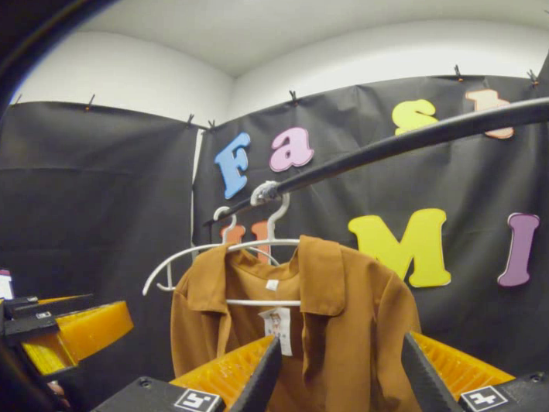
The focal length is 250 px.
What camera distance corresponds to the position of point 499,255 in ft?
1.899

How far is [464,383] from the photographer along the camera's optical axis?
53 mm

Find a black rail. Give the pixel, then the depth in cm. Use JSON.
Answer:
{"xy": [461, 125], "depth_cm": 12.8}

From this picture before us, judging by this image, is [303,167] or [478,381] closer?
[478,381]

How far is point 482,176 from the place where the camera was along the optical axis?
668 mm

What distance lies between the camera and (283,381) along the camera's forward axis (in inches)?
12.46

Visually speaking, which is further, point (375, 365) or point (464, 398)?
point (375, 365)

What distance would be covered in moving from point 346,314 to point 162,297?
3.511 feet

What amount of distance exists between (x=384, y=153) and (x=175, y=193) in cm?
131.1

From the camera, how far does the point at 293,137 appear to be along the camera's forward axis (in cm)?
114.3

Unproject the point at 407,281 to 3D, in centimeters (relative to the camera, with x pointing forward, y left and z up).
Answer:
(73.9, -45.9, -29.6)

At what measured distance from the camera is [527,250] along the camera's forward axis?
1.694 ft

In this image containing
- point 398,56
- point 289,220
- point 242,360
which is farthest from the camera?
point 398,56

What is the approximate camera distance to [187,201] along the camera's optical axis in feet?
4.534

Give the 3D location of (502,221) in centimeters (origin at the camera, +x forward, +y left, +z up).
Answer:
(59.5, -78.2, -2.8)

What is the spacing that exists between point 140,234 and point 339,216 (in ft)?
3.119

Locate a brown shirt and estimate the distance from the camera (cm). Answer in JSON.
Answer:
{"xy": [337, 358], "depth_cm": 27.0}

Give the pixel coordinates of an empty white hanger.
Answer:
(182, 257)

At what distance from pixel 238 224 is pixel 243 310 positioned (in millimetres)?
807

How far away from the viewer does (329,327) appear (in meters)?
0.291
